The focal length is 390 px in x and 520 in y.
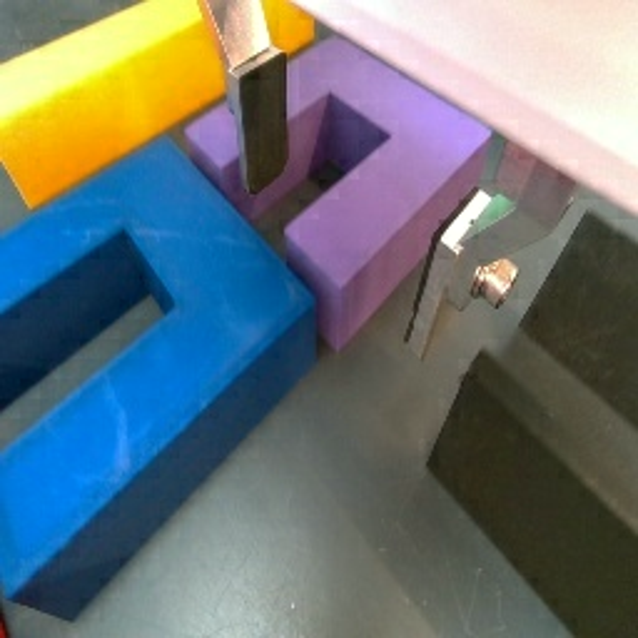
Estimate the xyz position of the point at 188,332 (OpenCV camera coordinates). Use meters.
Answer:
(-0.040, 0.003, 0.126)

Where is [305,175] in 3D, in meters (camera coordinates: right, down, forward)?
(-0.003, -0.058, 0.207)

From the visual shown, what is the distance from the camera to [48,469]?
0.11 metres

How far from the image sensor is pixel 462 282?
0.363 ft

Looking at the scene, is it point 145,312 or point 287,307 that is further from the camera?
point 145,312

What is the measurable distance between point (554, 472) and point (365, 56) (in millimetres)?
178

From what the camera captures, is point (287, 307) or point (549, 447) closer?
point (549, 447)

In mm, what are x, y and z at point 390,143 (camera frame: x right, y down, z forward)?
(34, -59, 171)

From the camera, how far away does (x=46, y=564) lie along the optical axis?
0.314ft

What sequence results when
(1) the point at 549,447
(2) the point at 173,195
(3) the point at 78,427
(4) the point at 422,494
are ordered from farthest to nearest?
1. (2) the point at 173,195
2. (4) the point at 422,494
3. (3) the point at 78,427
4. (1) the point at 549,447

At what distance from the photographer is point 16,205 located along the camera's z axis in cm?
20.1

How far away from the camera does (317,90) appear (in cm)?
19.1

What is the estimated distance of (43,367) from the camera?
152mm

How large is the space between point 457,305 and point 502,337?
57 mm

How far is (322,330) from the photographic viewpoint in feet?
0.52

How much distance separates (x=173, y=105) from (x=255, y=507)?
0.18 meters

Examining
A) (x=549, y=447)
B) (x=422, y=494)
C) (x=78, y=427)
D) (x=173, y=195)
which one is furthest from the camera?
(x=173, y=195)

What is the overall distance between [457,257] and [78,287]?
0.14 meters

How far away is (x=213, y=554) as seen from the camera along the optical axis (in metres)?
0.12

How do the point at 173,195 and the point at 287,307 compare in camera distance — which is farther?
the point at 173,195

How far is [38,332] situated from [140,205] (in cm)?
5.2

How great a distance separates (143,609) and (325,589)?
55 mm

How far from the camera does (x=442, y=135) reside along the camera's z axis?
0.567ft
